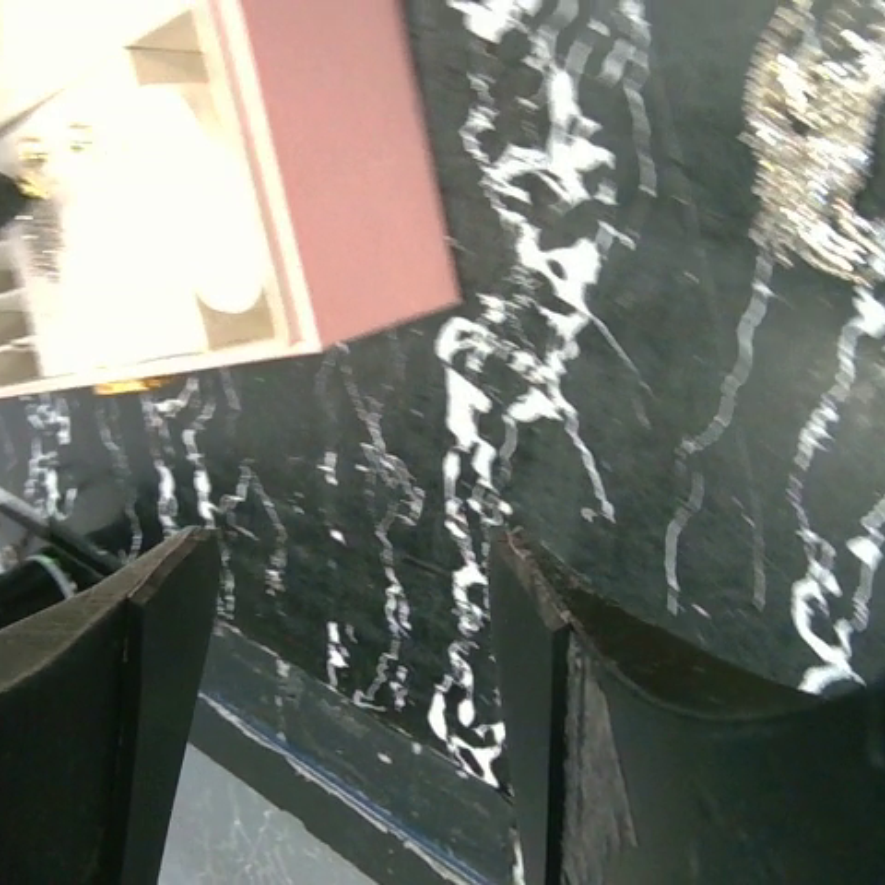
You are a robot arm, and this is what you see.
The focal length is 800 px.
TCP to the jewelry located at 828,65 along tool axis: 11.9 cm.
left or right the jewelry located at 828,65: Right.
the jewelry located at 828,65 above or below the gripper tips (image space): Above.
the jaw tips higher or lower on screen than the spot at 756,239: Lower.
